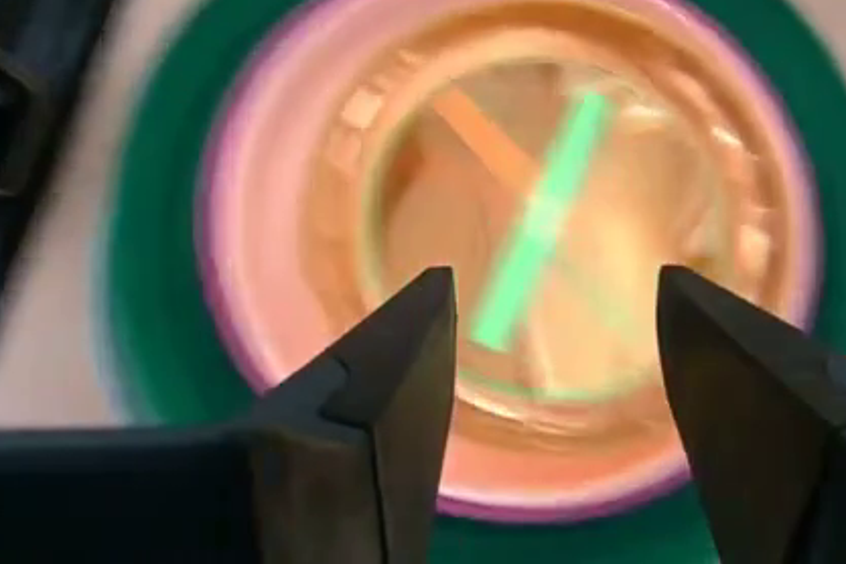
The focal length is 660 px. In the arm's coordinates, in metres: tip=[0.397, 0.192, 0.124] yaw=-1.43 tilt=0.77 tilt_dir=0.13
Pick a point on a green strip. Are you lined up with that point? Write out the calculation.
Green strip: at (540, 222)
Spot straight below the gripper: (522, 381)
Error right in the picture: about 0.007 m
Error up in the picture: about 0.050 m
Picture right, in the arm's axes = (cos(yaw), sin(yaw)) = (cos(-1.43), sin(-1.43)) = (0.140, -0.990)
Picture up, in the arm's axes = (-sin(yaw), cos(yaw)) = (0.990, 0.140)
Move = error right * picture right + error up * picture up = 0.007 * (0.140, -0.990) + 0.050 * (0.990, 0.140) = (0.050, 0.000) m
Goal = tip + move = (0.397, 0.192) + (0.050, 0.000) = (0.447, 0.192) m
Length of the move = sqrt(0.050^2 + 0.000^2) = 0.050 m
Lined up (within 0.02 m)? 0.050 >= 0.02, so no
